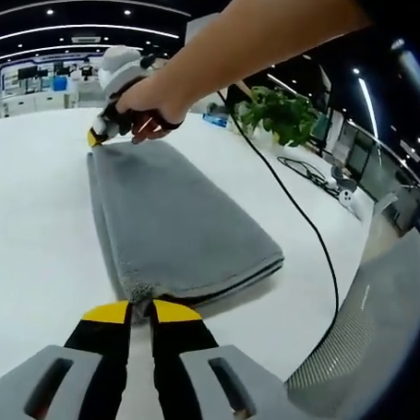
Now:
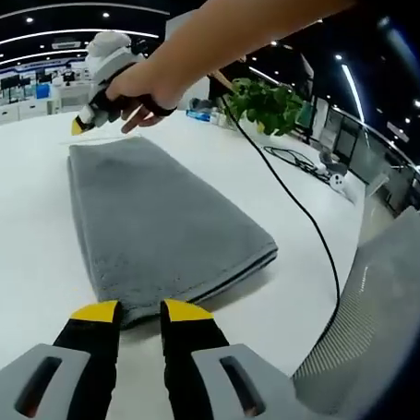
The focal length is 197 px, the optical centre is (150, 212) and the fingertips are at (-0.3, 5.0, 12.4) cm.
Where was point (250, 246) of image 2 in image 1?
[257, 254]
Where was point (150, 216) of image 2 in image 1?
[168, 219]
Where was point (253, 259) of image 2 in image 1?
[259, 267]
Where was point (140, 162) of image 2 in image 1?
[160, 165]
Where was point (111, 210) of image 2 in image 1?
[131, 210]
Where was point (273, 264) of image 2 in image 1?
[279, 273]
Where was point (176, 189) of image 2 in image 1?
[193, 195]
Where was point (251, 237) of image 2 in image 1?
[259, 246]
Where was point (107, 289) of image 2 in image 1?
[130, 284]
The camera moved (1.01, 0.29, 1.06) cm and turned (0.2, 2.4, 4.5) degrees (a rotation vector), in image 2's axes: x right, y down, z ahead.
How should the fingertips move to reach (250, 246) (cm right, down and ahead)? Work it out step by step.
Match in image 1: (257, 254)
Lens distortion: too large to triangulate
Depth by eye ≈ 16.6 cm
Right of the camera ≈ 9.4 cm
Down from the camera ≈ 3.2 cm
Offset = (right, down, depth) − fingertips = (9.4, 3.2, 16.6) − (-0.3, 5.0, 12.4) = (9.7, -1.8, 4.2) cm
Would closing now pinch that exact spot? no
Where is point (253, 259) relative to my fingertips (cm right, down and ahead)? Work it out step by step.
Match in image 1: (259, 267)
Lens distortion: too large to triangulate
Depth by eye ≈ 15.5 cm
Right of the camera ≈ 9.2 cm
Down from the camera ≈ 4.2 cm
Offset = (right, down, depth) − fingertips = (9.2, 4.2, 15.5) − (-0.3, 5.0, 12.4) = (9.5, -0.8, 3.1) cm
Would closing now pinch that exact spot? no
